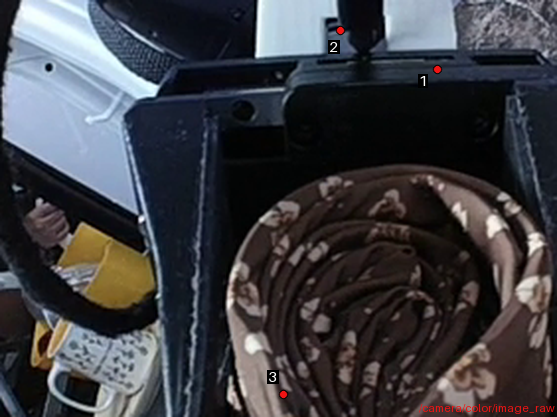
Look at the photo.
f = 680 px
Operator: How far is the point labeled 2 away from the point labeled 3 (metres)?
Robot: 0.102
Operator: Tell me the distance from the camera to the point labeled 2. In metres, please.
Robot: 0.163
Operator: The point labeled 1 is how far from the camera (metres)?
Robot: 0.148
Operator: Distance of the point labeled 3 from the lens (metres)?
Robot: 0.088
